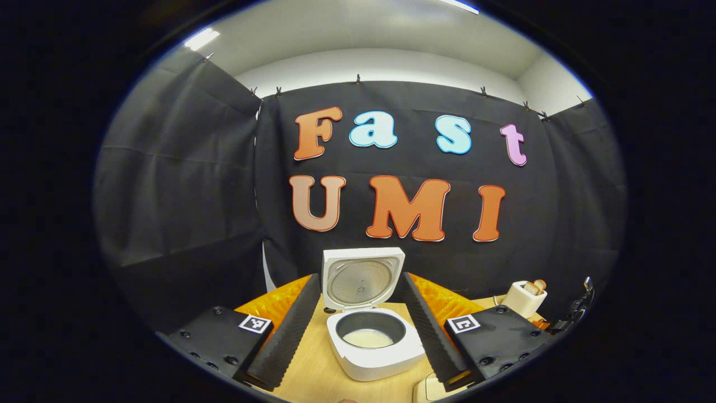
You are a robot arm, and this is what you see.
The point at [364, 69] is how far from the camera?
a) 0.766 m b) 0.545 m
=> a
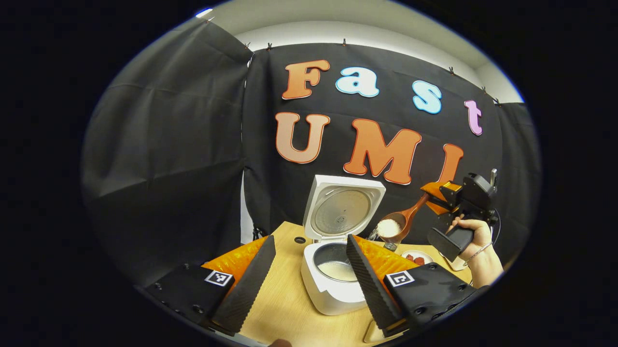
The point at [296, 110] is how far from the camera?
a) 1.787 m b) 0.743 m c) 1.152 m d) 2.772 m
=> b
